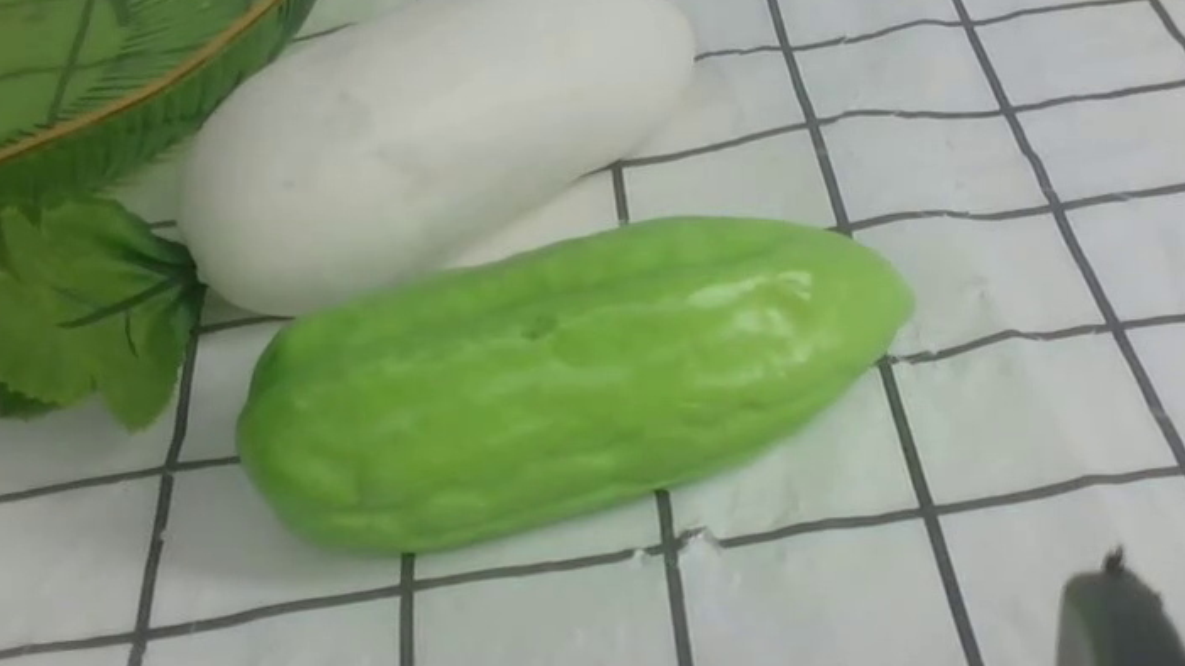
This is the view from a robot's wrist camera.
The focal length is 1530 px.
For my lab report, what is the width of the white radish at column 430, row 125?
That'd be about 5.4 centimeters.
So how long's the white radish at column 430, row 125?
12.6 centimeters end to end.
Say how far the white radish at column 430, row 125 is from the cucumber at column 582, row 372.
Straight line: 8.2 centimeters.
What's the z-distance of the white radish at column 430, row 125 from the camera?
Approximately 31.7 centimeters.
